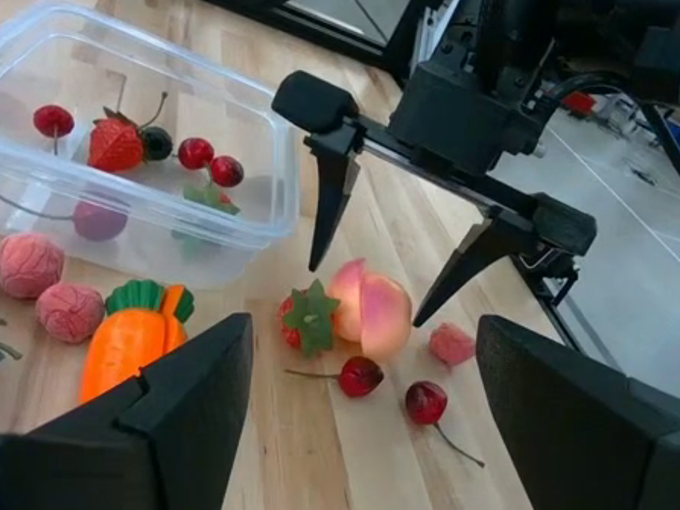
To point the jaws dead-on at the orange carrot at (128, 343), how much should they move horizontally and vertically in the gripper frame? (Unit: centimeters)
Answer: Left by 8.6 centimeters, down by 4.5 centimeters
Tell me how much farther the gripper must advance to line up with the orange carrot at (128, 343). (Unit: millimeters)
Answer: About 71 millimeters
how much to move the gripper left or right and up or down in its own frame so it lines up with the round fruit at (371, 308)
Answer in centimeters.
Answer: Right by 1.8 centimeters, down by 7.3 centimeters
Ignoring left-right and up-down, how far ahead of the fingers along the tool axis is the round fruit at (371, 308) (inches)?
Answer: About 6.2 inches
